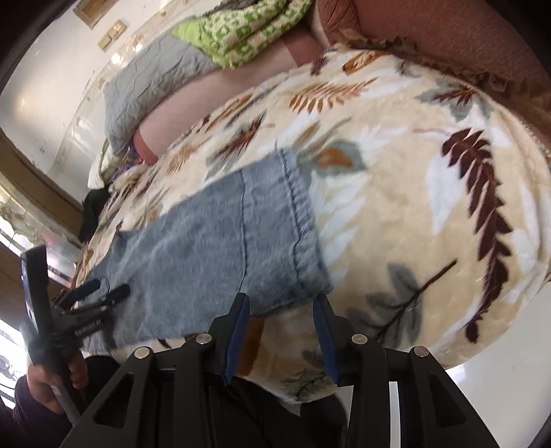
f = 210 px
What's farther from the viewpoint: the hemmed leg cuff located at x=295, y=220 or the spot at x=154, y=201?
the spot at x=154, y=201

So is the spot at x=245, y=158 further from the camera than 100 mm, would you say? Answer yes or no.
yes

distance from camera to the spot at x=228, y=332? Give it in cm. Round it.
~8 cm

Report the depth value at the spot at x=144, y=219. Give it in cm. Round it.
~40 cm

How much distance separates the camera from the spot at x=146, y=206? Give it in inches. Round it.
~17 in

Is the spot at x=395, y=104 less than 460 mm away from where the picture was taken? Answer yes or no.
yes

